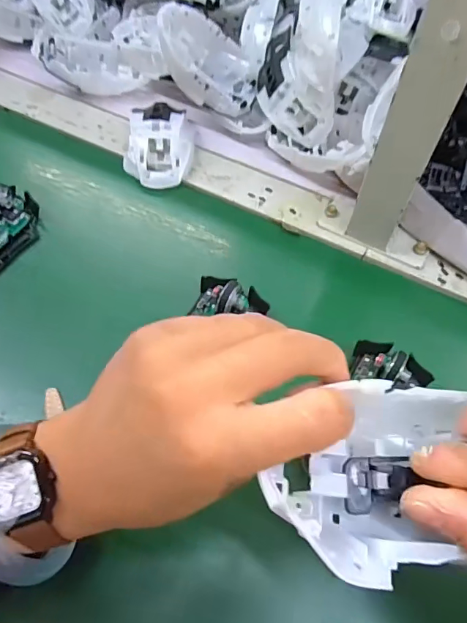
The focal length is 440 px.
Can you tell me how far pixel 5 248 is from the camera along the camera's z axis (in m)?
0.355

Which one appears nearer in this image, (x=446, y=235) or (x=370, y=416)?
(x=370, y=416)

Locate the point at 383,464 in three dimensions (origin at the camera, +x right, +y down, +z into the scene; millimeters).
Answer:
(58, 59, 168)

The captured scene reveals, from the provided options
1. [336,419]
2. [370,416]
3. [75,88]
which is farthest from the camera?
[75,88]

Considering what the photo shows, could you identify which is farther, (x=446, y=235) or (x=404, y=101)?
(x=446, y=235)

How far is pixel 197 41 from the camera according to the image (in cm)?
41.5

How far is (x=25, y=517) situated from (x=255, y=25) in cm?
48.2

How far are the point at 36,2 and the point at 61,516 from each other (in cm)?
54.6

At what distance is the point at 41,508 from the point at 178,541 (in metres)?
0.130

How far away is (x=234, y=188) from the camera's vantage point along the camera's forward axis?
16.26 inches

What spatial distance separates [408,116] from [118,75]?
1.113 feet

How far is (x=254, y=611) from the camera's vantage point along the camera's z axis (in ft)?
0.863

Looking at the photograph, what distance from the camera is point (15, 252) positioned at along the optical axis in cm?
35.6

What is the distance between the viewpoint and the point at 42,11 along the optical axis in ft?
1.588

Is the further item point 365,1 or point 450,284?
point 365,1

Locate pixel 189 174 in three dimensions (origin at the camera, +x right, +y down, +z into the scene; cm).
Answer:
(-4.2, -13.0, 41.7)

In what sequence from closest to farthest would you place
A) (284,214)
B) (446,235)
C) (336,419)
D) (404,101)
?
1. (336,419)
2. (404,101)
3. (446,235)
4. (284,214)

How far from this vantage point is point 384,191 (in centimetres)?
32.9

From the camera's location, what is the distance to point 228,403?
138 mm

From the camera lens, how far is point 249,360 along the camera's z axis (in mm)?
148

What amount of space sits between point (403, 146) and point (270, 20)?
24.7 cm

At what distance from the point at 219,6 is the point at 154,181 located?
23.0 centimetres

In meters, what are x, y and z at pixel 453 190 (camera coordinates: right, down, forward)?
(0.202, -0.111, 0.400)
